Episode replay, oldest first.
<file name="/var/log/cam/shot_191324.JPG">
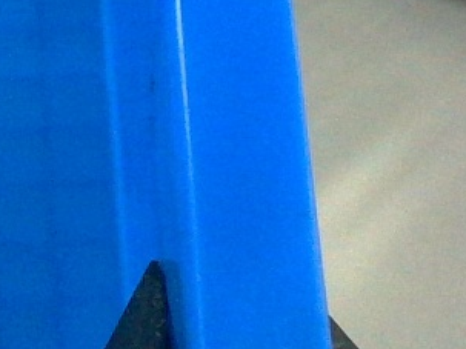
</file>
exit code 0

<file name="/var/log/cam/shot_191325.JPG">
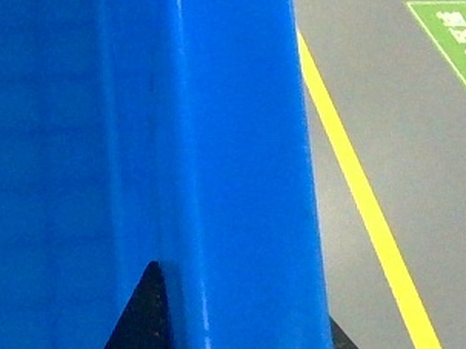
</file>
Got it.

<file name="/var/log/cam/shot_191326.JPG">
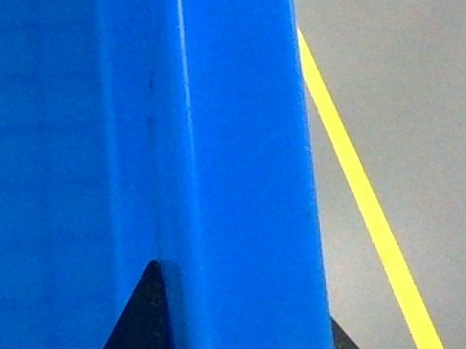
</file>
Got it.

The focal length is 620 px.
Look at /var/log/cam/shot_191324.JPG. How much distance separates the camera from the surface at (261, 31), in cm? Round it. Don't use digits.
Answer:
seven centimetres
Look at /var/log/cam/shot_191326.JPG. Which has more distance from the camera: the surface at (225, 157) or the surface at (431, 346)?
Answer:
the surface at (431, 346)
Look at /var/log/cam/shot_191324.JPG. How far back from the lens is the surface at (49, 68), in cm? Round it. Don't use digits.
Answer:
twenty-two centimetres
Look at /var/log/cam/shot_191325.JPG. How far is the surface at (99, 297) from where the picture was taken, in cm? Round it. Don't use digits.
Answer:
twenty-one centimetres
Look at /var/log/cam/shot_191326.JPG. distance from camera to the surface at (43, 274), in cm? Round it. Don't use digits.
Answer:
twenty-one centimetres
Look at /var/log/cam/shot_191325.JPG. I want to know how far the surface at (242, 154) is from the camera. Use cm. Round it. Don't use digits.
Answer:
seven centimetres
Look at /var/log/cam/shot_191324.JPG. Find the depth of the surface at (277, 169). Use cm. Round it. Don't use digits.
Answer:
seven centimetres
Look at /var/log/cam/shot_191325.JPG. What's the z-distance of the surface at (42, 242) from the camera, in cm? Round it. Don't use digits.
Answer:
twenty-one centimetres
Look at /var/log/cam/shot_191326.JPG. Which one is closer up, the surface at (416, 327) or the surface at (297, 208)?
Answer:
the surface at (297, 208)
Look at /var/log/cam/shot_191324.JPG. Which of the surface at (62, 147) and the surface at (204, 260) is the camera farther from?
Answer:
the surface at (62, 147)
